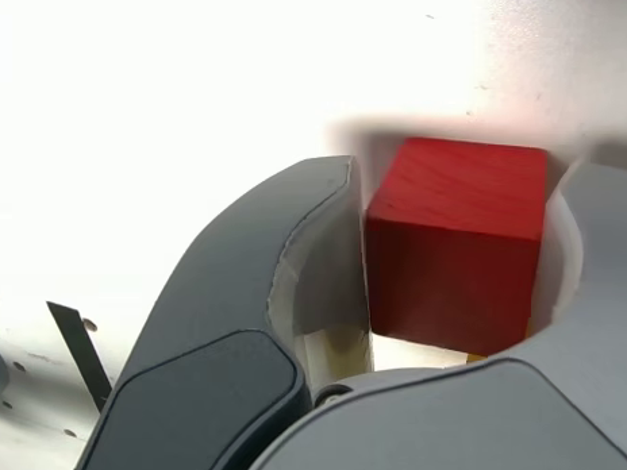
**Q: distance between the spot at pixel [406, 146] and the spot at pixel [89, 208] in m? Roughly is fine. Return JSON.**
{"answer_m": 0.14}

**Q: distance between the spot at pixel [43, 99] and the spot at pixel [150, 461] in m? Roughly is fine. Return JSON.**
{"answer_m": 0.17}

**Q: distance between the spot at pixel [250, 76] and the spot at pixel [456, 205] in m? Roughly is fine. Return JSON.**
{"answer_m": 0.08}

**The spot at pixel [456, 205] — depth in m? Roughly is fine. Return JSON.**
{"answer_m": 0.12}

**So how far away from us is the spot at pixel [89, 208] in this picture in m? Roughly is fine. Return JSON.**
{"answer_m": 0.22}

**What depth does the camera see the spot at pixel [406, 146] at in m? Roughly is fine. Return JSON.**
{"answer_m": 0.14}

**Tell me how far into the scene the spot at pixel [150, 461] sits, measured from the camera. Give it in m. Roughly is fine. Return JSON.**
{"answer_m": 0.06}

